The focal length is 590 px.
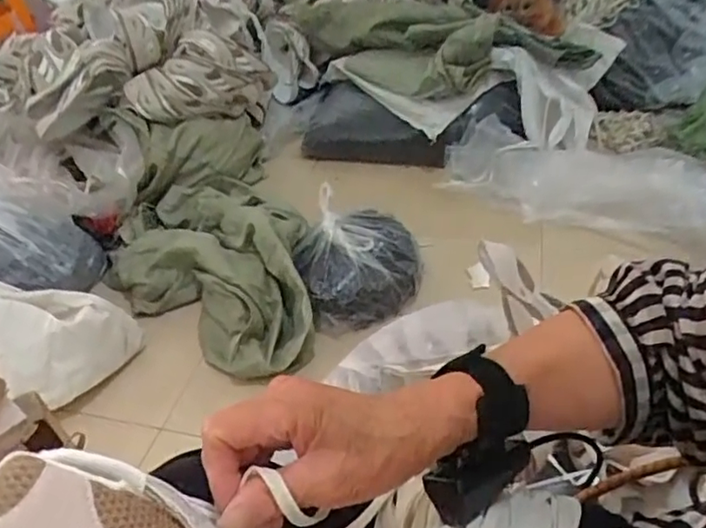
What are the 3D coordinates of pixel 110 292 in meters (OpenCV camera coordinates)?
(-0.517, 0.060, 1.255)

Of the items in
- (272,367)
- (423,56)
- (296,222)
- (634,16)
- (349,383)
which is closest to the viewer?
(349,383)

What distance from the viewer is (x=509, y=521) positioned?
0.360 metres

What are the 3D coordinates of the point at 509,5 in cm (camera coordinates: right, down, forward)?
(34.2, -56.6, 128.7)

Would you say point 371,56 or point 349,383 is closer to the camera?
point 349,383

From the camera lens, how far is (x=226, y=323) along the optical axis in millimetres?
1102

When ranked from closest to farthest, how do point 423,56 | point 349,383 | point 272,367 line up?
point 349,383
point 272,367
point 423,56

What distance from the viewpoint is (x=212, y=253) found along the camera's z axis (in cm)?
112.7

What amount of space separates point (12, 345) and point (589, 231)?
110.0 centimetres

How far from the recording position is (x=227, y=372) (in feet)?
3.462

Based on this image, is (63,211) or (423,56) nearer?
(63,211)

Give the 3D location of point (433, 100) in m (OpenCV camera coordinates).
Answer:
(0.182, -0.371, 1.330)

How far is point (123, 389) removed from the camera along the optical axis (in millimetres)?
1053

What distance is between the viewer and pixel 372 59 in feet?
4.749

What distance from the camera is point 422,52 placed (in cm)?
137.9

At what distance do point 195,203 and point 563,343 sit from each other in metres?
1.110

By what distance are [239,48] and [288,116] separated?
0.229 m

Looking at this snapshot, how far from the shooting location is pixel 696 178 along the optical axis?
1.178 meters

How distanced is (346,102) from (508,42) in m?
0.431

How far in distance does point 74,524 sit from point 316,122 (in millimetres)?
1473

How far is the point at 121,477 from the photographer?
0.260m

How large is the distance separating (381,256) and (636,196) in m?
0.543
